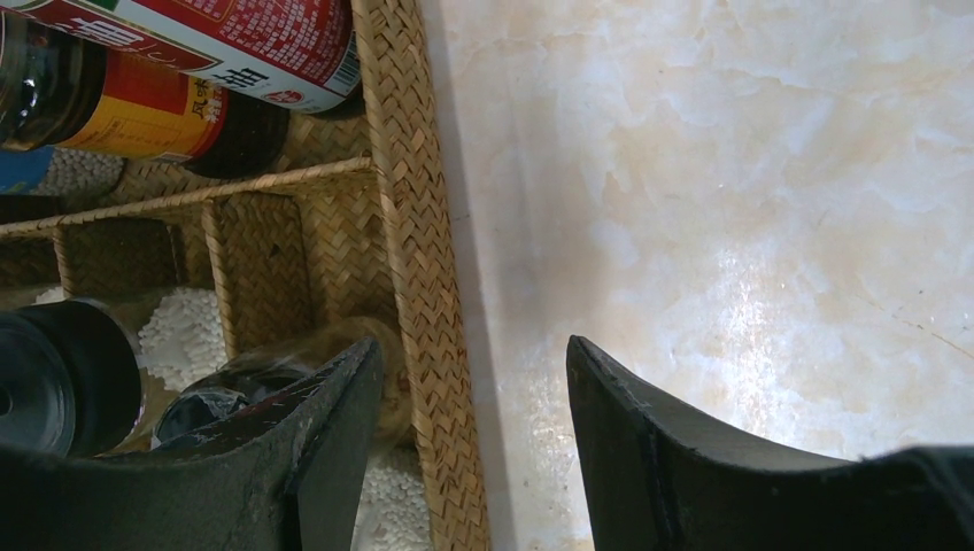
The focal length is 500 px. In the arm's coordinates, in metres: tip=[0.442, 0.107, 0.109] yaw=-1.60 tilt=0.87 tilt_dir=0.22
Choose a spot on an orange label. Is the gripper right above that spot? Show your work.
Orange label: pixel (156, 117)
Where the gripper would land: (529, 316)
Offset right in the image ≈ -0.131 m
Offset up in the image ≈ 0.080 m
Image right, in the arm's axes = (cos(yaw), sin(yaw)) = (cos(-1.60), sin(-1.60)) = (-0.029, -1.000)
Image up, in the arm's axes = (-sin(yaw), cos(yaw)) = (1.000, -0.029)
Move = offset right × image right + offset up × image up = -0.131 × (-0.029, -1.000) + 0.080 × (1.000, -0.029) = (0.084, 0.129) m
Target = tip + move = (0.442, 0.107) + (0.084, 0.129) = (0.526, 0.236) m
Length of the move = √(0.084² + 0.129²) = 0.154 m
Lined up (within 0.02 m)? 0.154 ≥ 0.02, so no
